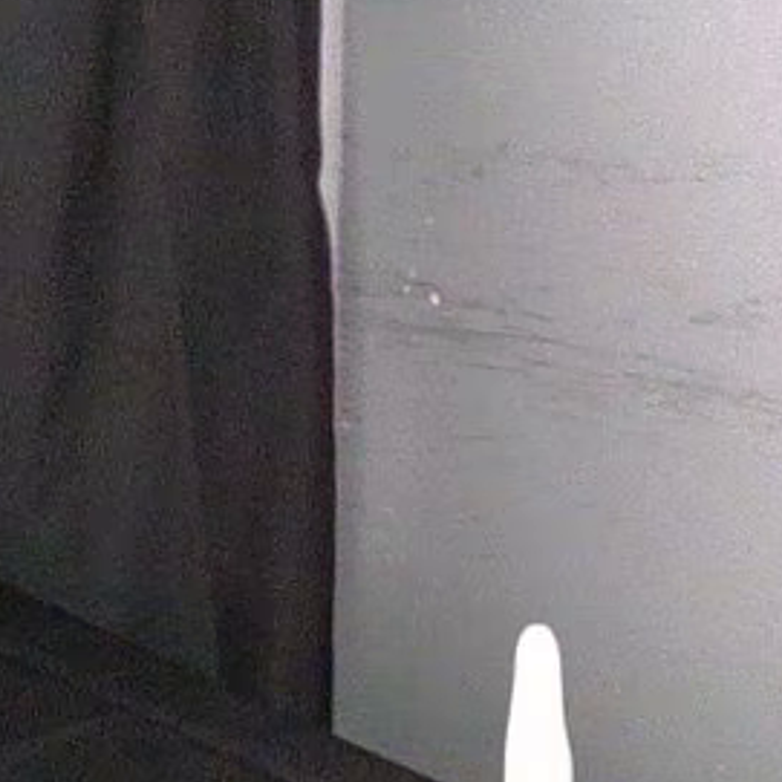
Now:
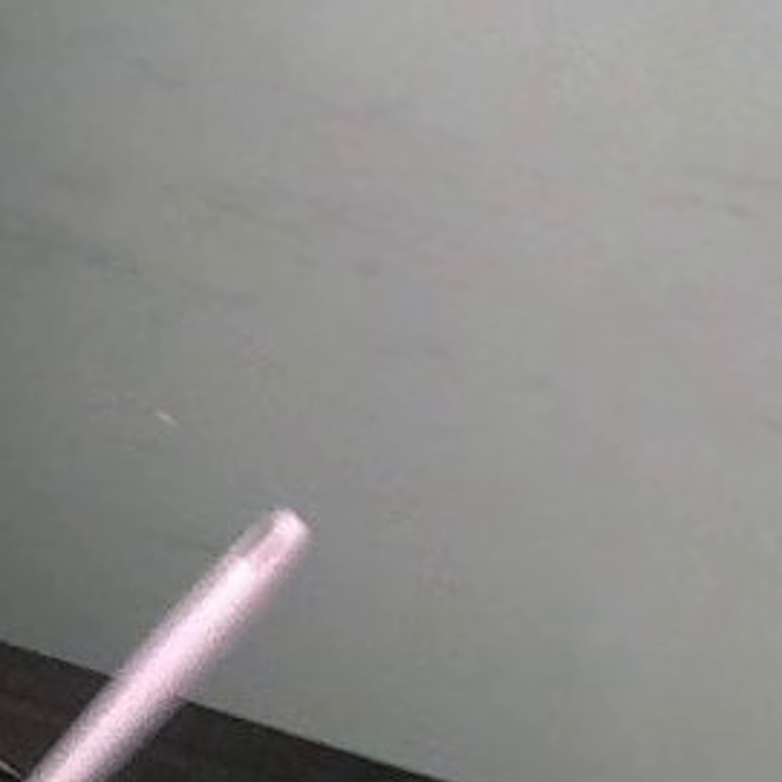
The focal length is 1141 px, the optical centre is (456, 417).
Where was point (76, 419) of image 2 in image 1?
[727, 580]
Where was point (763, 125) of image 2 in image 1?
out of view
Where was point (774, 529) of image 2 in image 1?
out of view
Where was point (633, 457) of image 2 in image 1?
out of view
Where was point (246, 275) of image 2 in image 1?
out of view
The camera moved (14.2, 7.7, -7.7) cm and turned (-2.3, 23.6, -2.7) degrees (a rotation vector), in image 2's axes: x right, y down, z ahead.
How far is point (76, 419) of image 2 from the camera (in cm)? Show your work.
Match in image 1: (727, 580)
Lens distortion: small
Without the rotation = (727, 580) rotated by (2.3, -23.6, 2.7) degrees = (243, 533)
Disparity in x = 243 - 76 = 167 px
Pixels from centre = 243 - 456 = -213 px
Depth = (focal length * move right - pixels from centre * move ahead) / disparity = (1141 * 14.2 - (-213) * (-7.7)) / 167 = (16202.2 - 1640.1) / 167 = 14562.1 / 167 = 87.2 cm
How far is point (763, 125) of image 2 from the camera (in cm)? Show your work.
Match in image 1: out of view, so can't triangulate
Estimated depth ~ 71.4 cm
